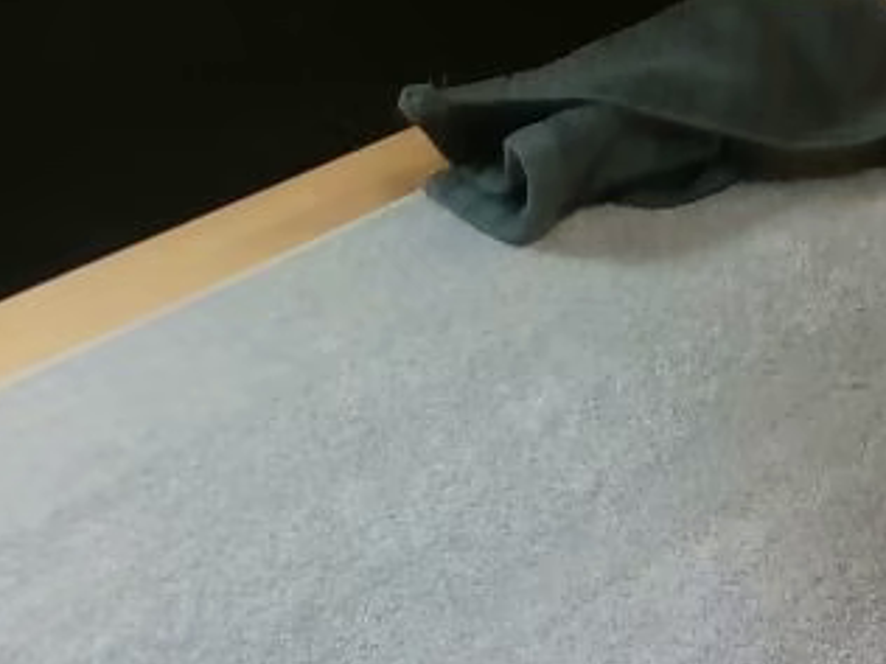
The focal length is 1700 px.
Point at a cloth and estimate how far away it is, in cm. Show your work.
Position in the image: (775, 79)
Edges: (662, 15), (693, 200)
Apparent span = √((693 − 662)² + (200 − 15)²) = 188 px
Real span ≈ 7.9 cm
Distance = focal length × real span ÷ apparent span = 1700 × 7.9 ÷ 188 = 71.4 cm
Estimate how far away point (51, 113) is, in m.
0.756
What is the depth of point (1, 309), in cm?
69.6
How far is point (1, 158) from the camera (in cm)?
74.9
